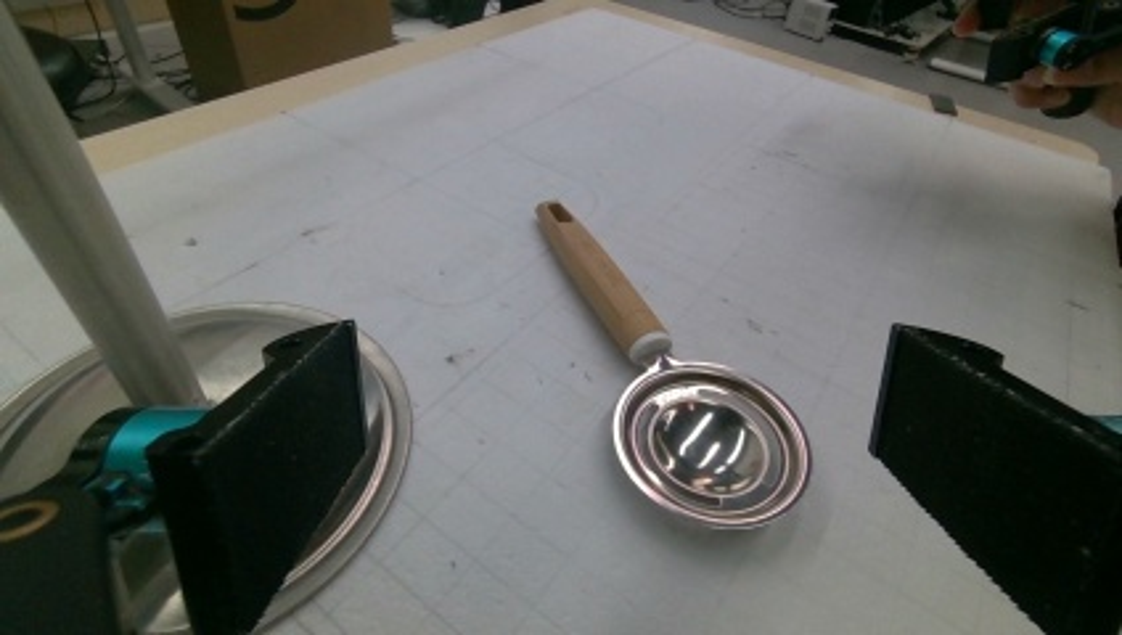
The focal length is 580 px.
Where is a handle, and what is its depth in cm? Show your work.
Pixel: (633, 324)
Edge pixels: (583, 295), (617, 269)
Size in the image = sqrt((617 - 583)^2 + (295 - 269)^2) = 43 px
Physical size ≈ 2.0 cm
Distance from the camera = focal length * physical size / size in the image = 580 * 2.0 / 43 = 27.0 cm
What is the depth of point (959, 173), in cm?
43.3
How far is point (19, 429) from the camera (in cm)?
19.2
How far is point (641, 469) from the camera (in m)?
0.20
